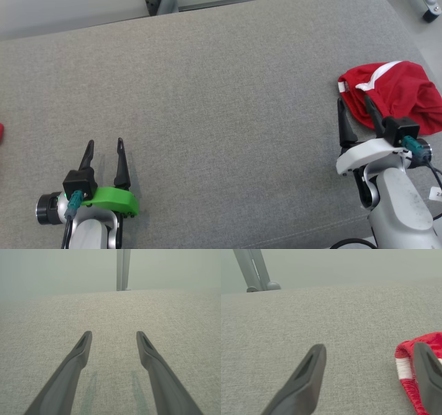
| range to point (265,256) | 687 millimetres |
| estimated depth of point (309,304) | 345 millimetres |
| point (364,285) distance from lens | 390 millimetres |
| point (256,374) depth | 233 millimetres |
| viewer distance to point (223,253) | 671 millimetres |
